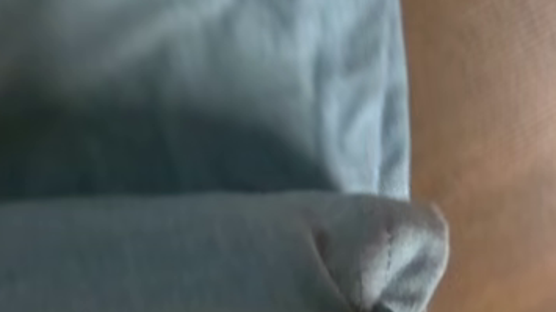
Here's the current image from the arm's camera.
Prompt: Estimate depth: the point at (160, 85). (in cm) Leave out the unit.
Response: 16.8

Prompt: Along the viewing direction, how far away is the point at (223, 159) (cm)? Leave out the unit.
Response: 17.3

Prompt: The point at (108, 25): less than 37 cm from camera? Reply YES or NO.
Response: YES

Prompt: Checking: how far is the point at (478, 52) from the point at (263, 149) (cm)? Leave out the unit.
Response: 7.7

Prompt: What's the camera's distance to the point at (478, 52) (cm)? Leave out the unit.
Response: 15.8

Prompt: What's the z-distance of the point at (334, 79) from the camera (cm)? Leave out the unit.
Response: 15.7

Prompt: For this image, determine the depth of the point at (263, 149). (in cm) Leave out the unit.
Response: 16.8

Prompt: From this vantage point, how far off is the point at (498, 134) (cm)? Leave out the unit.
Response: 16.8

